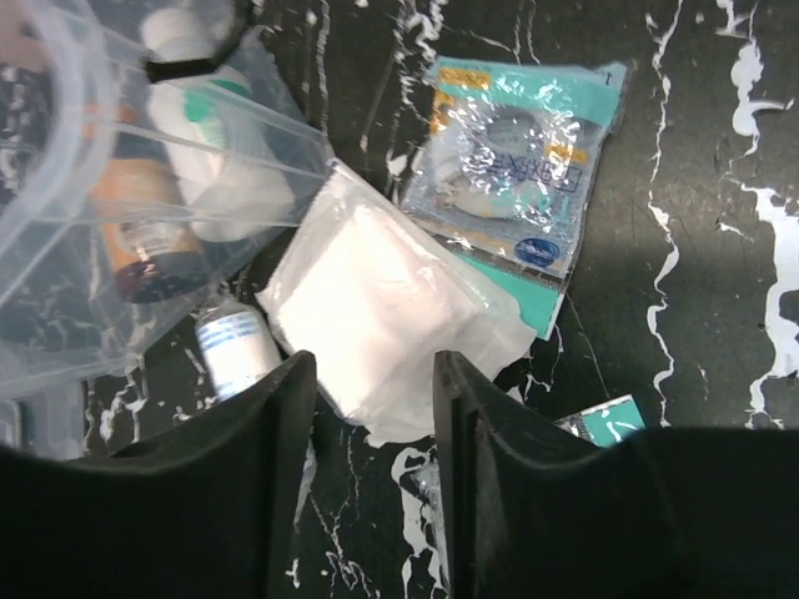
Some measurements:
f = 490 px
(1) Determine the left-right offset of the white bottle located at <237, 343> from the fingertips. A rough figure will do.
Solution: I'd say 3 inches to the left.
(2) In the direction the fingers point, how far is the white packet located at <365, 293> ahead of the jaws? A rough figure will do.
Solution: 2 inches forward.
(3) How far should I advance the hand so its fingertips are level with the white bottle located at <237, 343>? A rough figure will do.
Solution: It's 2 inches.
